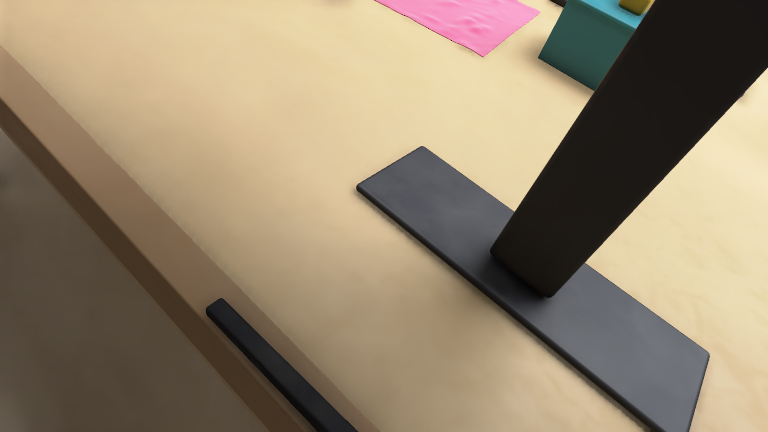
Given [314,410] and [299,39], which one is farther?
[299,39]

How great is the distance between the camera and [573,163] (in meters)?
0.287

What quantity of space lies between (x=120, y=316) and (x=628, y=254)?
102.6 centimetres

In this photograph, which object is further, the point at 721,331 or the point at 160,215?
the point at 721,331

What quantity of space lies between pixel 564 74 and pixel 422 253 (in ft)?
1.475

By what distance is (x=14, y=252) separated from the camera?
1.055 meters

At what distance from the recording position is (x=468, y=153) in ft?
1.551

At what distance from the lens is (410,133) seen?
47.1 centimetres

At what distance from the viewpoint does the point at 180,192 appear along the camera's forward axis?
1.135 ft

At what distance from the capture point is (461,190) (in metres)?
0.417

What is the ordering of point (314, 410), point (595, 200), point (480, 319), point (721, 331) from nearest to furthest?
point (314, 410), point (595, 200), point (480, 319), point (721, 331)

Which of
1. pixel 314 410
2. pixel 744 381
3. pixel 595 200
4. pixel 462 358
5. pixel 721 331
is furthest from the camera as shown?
pixel 721 331

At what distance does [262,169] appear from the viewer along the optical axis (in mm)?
384

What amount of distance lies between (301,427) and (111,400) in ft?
2.847

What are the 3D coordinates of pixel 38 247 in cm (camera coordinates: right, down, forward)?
(-81.9, 7.5, 107.8)

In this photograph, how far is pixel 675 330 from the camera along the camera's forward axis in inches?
14.34

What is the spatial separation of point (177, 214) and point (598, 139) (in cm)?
28.8

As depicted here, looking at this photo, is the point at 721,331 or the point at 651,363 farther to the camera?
the point at 721,331

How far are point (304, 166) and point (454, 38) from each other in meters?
0.372

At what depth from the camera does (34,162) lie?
0.363 m

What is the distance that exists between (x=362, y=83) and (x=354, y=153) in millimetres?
126

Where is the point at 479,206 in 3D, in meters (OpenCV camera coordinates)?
(0.086, -0.009, 0.408)

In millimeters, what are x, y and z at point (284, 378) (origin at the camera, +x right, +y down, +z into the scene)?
(-53, 87, 243)
